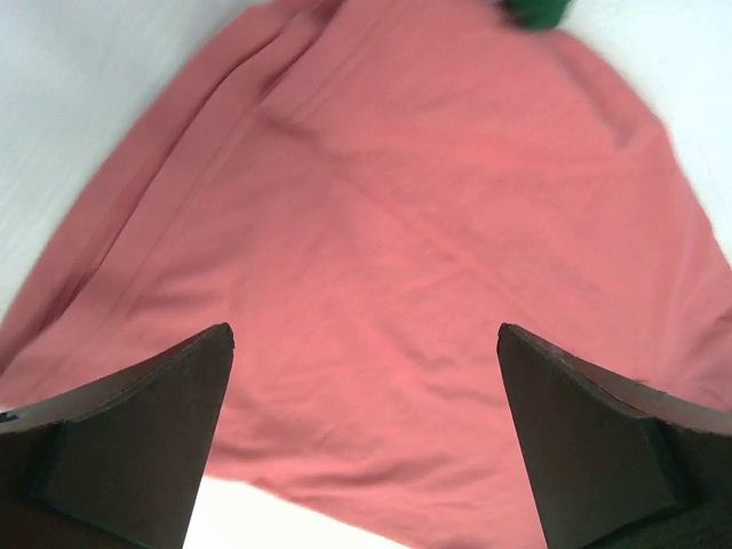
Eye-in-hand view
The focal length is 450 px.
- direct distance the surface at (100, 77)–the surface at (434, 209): 17 cm.
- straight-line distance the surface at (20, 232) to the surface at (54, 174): 3 cm.
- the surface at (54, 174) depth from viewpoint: 19 cm.
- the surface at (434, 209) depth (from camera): 26 cm.
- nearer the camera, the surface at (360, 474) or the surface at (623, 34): The surface at (623, 34).
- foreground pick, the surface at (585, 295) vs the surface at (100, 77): The surface at (100, 77).
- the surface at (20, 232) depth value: 19 cm.
